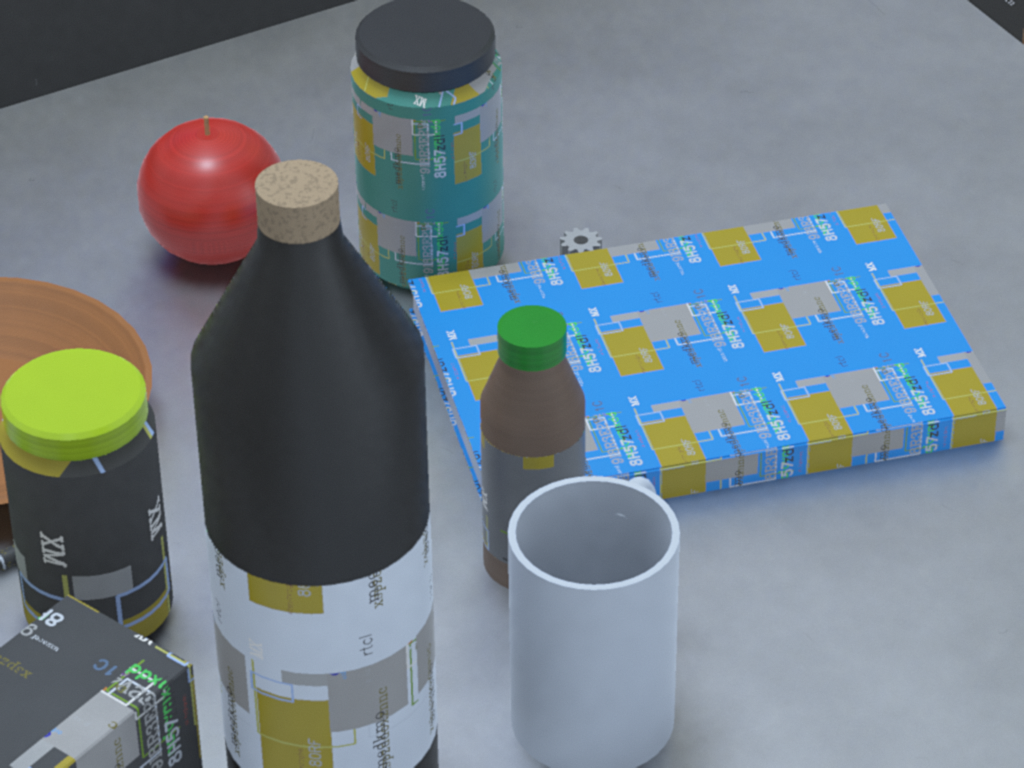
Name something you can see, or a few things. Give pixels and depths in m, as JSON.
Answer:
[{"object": "book", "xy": [730, 351], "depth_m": 1.564}, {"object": "mug", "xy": [593, 635], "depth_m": 1.320}]

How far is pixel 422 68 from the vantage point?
1.549 m

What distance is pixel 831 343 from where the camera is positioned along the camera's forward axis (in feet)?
5.144

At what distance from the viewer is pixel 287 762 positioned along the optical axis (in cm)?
129.8

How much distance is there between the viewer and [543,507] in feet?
4.449

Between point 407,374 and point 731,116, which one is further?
point 731,116

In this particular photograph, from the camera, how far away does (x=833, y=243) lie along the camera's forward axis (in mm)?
1631

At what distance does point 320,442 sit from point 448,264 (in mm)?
437

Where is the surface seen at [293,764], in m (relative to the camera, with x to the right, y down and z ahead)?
(-0.087, 0.152, 1.298)

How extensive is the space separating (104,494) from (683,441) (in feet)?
0.948

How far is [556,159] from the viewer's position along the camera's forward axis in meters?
1.724

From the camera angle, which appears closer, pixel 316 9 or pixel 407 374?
pixel 407 374

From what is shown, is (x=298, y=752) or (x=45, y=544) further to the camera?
(x=45, y=544)

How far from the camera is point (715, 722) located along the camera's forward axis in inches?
54.92

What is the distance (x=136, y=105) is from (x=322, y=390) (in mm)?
618

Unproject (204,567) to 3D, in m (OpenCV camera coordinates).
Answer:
(-0.139, 0.083, 1.476)

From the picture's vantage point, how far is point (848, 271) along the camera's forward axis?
1613 mm

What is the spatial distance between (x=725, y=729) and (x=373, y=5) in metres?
0.605
